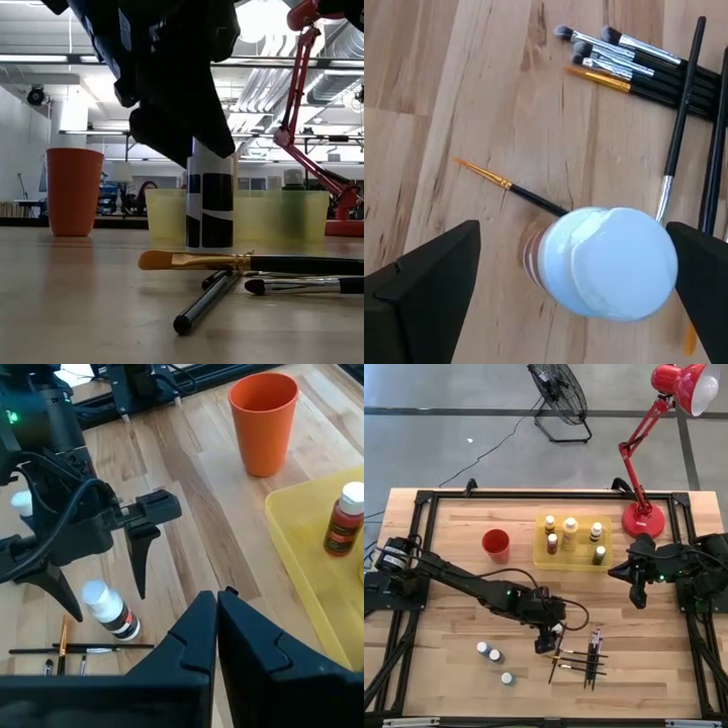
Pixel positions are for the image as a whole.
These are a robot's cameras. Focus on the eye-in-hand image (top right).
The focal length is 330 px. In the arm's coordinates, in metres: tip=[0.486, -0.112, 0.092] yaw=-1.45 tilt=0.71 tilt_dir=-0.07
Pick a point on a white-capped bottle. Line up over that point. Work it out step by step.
White-capped bottle: at (607, 260)
Where the gripper would land: (573, 242)
Offset right in the picture ~ 0.001 m
Offset up in the picture ~ -0.009 m
Picture right, in the arm's axes = (cos(yaw), sin(yaw)) = (cos(-1.45), sin(-1.45)) = (0.121, -0.993)
Picture up, in the arm's axes = (-sin(yaw), cos(yaw)) = (0.993, 0.121)
Move = offset right * picture right + offset up * picture up = 0.001 * (0.121, -0.993) + (-0.009) * (0.993, 0.121) = (-0.009, -0.002) m
Target = tip + move = (0.486, -0.112) + (-0.009, -0.002) = (0.477, -0.114) m
Length of the move = sqrt((-0.009)**2 + (-0.002)**2) = 0.009 m
Lined up before the move (within 0.02 m)? 0.009 < 0.02, so yes
